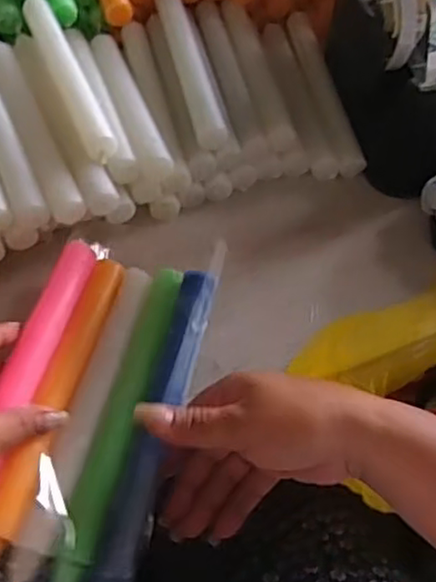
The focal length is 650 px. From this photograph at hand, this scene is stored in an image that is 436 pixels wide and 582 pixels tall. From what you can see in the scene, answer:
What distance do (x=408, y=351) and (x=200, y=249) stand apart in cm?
16.7

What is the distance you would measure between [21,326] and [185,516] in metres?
0.16

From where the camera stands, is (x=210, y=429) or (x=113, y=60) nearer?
(x=210, y=429)

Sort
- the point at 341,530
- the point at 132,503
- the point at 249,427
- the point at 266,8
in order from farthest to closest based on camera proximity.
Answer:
the point at 266,8 > the point at 341,530 > the point at 132,503 > the point at 249,427

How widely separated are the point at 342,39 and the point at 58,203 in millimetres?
287

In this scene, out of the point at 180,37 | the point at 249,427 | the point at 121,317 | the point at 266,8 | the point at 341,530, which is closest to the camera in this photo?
the point at 249,427

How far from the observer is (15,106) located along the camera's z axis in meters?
0.50

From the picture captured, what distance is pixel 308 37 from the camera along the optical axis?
1.966 ft

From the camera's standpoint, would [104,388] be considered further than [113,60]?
No

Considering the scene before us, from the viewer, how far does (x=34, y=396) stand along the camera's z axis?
0.40 m

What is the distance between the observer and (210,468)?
0.39 m

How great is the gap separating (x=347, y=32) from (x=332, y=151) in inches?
4.25

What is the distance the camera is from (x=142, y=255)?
18.43 inches

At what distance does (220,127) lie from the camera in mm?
489

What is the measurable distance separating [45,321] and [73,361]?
1.24 inches

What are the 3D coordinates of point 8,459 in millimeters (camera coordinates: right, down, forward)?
(-118, 96, 377)

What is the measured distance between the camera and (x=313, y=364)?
0.44 meters

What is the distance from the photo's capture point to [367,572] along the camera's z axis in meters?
0.48

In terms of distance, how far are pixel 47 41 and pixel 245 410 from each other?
35.6 cm

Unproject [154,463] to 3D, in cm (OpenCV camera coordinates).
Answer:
(-3.7, 10.1, 38.5)

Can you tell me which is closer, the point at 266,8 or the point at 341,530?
the point at 341,530

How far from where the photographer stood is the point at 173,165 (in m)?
0.48

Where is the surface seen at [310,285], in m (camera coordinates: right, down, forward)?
(0.067, -0.004, 0.463)
